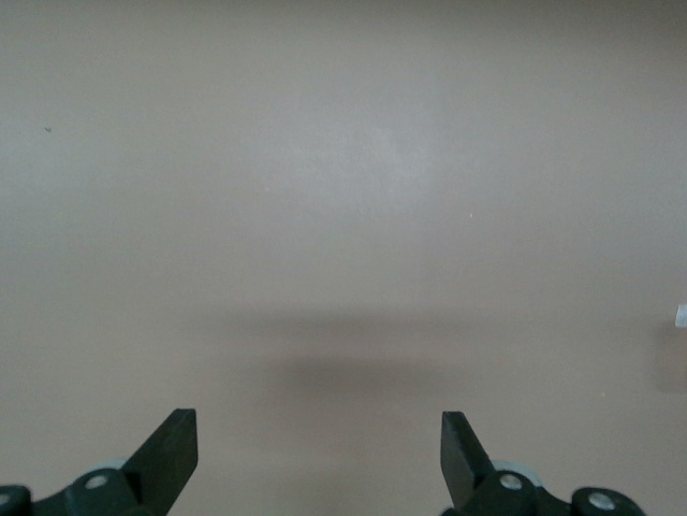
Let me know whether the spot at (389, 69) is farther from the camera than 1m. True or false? False.
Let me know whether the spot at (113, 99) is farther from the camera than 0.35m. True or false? True.
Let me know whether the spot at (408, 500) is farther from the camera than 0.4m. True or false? True.
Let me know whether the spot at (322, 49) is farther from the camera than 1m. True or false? False.
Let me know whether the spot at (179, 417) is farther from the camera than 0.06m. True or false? True.
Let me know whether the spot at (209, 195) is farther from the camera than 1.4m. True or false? False.
